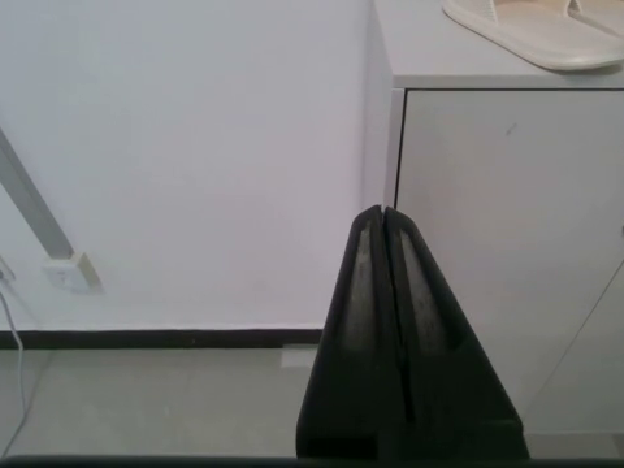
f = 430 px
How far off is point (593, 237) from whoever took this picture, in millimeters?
around 319 mm

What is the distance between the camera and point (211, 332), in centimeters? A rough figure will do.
around 79 cm

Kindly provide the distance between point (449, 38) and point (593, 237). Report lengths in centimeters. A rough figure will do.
around 19 cm

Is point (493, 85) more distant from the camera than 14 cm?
yes

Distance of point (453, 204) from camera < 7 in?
no

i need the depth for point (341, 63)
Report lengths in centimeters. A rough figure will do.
around 47 cm

